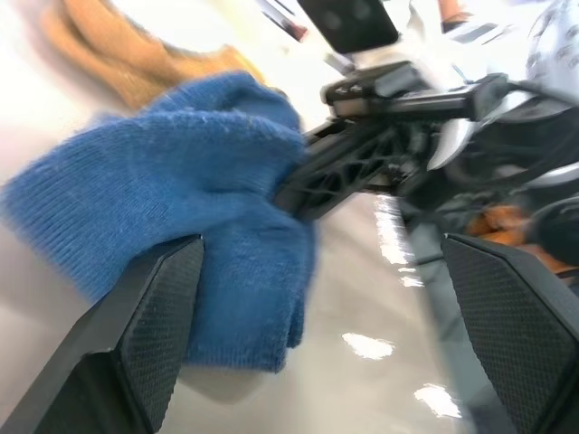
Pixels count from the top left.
The spot at (126, 408) from the spot at (137, 61), distance in millimetres? Format: JSON Answer: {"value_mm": 159}
The spot at (91, 101) from the spot at (239, 420), distance in millimetres? Format: JSON Answer: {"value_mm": 137}
The spot at (189, 391) from the spot at (93, 134), distance in millimetres? Format: JSON Answer: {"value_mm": 67}
Camera-to-spot at (126, 408) range in millimetres? Format: JSON Answer: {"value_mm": 60}
Which object has the greater depth, the spot at (91, 101) or the spot at (93, 134)? Format: JSON Answer: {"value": "spot at (91, 101)"}
